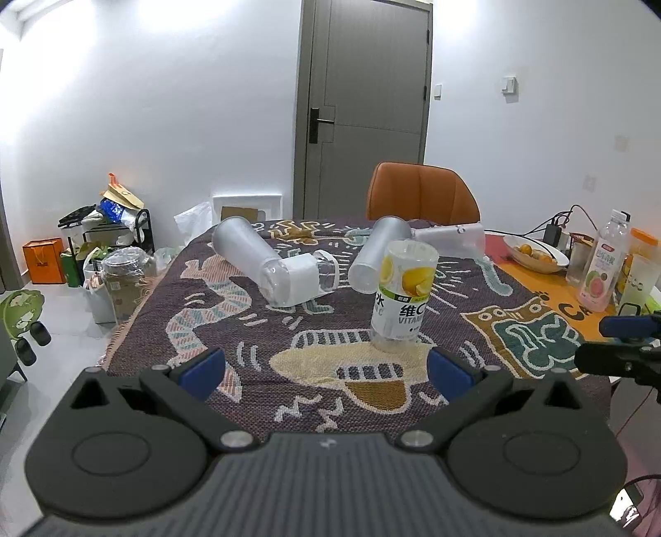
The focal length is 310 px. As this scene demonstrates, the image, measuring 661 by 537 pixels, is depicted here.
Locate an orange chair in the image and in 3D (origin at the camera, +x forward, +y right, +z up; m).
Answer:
(421,193), at (1.071, 0.346, 0.305)

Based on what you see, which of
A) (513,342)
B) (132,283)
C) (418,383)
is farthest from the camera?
(132,283)

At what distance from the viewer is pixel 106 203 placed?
4.927 feet

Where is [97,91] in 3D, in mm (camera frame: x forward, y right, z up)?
(1297, -1500, 1207)

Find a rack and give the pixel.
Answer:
(108, 231)

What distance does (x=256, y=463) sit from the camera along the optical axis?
0.167ft

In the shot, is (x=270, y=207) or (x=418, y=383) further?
(x=270, y=207)

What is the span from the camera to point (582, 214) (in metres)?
0.756

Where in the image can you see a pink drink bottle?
(603, 264)

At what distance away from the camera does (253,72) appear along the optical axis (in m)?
1.498

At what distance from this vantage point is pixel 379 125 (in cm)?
176.1

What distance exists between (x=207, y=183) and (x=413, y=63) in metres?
1.547

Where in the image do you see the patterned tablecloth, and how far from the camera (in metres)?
(247, 330), 0.372 metres

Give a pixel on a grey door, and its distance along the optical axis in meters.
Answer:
(364, 103), 1.686 meters

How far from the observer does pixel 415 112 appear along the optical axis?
174.7cm

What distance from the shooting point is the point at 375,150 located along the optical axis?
183.2 cm

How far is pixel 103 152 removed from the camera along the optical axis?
1.500 meters

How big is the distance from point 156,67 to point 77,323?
162.3cm

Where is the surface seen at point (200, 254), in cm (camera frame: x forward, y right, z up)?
(56.5, -24.7, 4.3)

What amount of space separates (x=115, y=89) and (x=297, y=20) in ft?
4.003

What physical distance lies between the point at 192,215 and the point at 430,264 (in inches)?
64.81

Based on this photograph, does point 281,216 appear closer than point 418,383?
No
